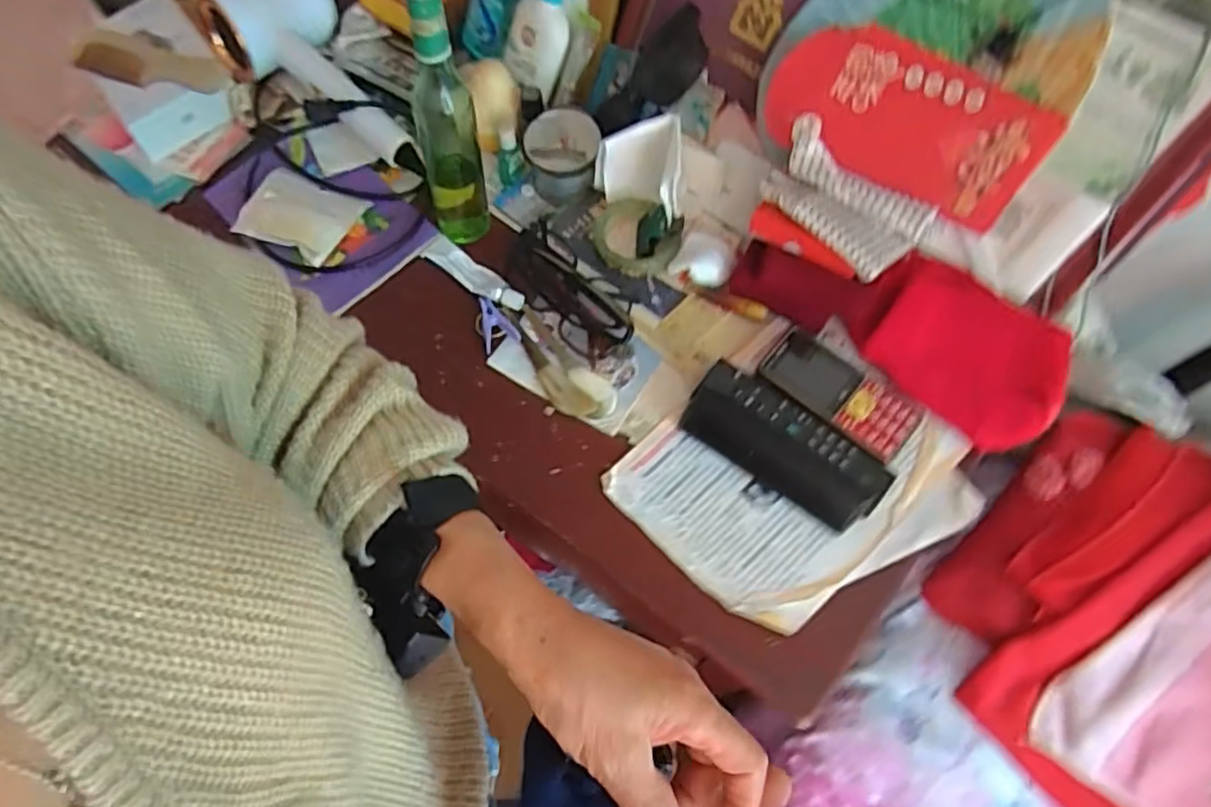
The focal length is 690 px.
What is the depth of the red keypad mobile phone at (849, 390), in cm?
53.6
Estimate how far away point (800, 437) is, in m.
0.510
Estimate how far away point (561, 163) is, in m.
0.571
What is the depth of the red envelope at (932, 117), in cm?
50.2
